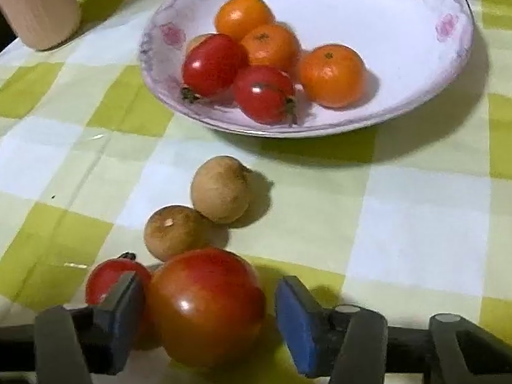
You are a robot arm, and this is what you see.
> How wide must the gripper open to fit around the large orange-red tomato at (205, 297), in inches? Leave out the unit.
1.3
> Of the large orange-red tomato at (205, 297) and the red fruit at (265, 92), which is a longer way from the camera?
red fruit
> How far from the red fruit at (265, 92) is the large orange-red tomato at (205, 297), in inches? Leave out the unit.
4.3
